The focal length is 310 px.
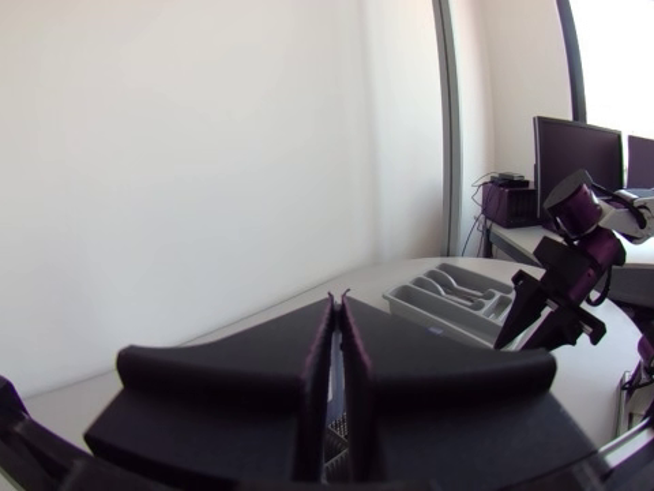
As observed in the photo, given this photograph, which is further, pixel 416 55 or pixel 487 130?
pixel 487 130

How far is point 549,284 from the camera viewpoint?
0.29m

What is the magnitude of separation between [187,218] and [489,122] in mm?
2134

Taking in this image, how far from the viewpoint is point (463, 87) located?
5.142ft

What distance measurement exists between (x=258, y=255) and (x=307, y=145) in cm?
34.5

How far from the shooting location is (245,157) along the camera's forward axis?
740 mm

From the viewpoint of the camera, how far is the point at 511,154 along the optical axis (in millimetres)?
1927

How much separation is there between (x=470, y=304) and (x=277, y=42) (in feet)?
2.88

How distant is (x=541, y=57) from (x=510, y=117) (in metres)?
0.55

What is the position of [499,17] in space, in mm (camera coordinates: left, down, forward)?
(-1314, -1716, 1595)

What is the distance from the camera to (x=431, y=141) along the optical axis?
131.7 centimetres

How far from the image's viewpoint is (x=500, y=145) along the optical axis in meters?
1.98

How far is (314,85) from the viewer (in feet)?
2.72

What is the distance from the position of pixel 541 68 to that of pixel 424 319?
2.08 metres

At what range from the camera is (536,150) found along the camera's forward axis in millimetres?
1069

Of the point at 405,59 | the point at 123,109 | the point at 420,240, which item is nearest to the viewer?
the point at 123,109

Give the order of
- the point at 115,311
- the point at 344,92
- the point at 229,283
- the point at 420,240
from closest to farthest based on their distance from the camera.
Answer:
the point at 115,311
the point at 229,283
the point at 344,92
the point at 420,240

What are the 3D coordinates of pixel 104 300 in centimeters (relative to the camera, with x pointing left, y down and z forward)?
(49.6, 13.3, 55.2)

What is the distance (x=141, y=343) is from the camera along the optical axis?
626 millimetres

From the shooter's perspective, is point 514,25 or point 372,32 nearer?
point 372,32

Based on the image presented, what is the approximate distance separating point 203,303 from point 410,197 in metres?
0.93

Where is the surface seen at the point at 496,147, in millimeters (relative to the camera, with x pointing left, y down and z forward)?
(-1291, -723, 2011)

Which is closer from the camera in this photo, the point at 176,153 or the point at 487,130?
the point at 176,153
